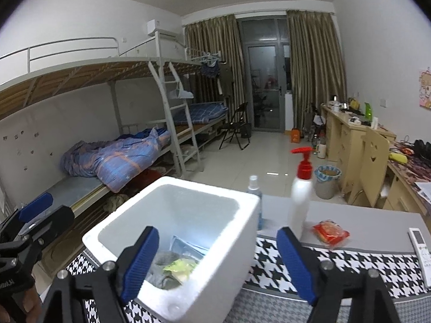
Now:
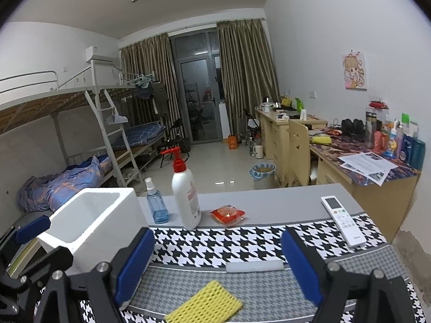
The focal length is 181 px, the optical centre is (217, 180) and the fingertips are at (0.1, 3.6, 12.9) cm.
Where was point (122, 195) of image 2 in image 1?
[243, 207]
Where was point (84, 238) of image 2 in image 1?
[202, 283]
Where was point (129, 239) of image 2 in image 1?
[241, 264]
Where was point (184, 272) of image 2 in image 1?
[286, 300]
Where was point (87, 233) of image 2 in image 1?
[205, 276]
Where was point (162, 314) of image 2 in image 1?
out of view
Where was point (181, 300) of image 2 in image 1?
out of view
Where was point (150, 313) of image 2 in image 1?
out of view
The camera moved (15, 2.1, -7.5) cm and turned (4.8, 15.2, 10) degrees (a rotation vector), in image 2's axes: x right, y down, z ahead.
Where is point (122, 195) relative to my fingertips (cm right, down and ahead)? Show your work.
Same point in image 1: (243, 207)
Lens distortion: too large to triangulate
Estimated depth ≈ 28.7 cm
Right of the camera ≈ -16.8 cm
Down from the camera ≈ 2.6 cm
Offset = (right, down, depth) − fingertips = (-16.8, 2.6, 28.7) − (0.1, 3.6, 12.9) = (-16.9, -1.0, 15.8) cm
Would closing now pinch that exact spot? no
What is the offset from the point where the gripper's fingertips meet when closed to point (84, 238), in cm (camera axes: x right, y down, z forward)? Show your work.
Same point in image 1: (202, 283)
Lens distortion: too large to triangulate
Estimated depth ≈ 18.8 cm
Right of the camera ≈ -18.1 cm
Down from the camera ≈ 7.8 cm
Offset = (right, down, depth) − fingertips = (-18.1, 7.8, 18.8) − (0.1, 3.6, 12.9) = (-18.2, 4.2, 5.9) cm
Would closing now pinch that exact spot? no
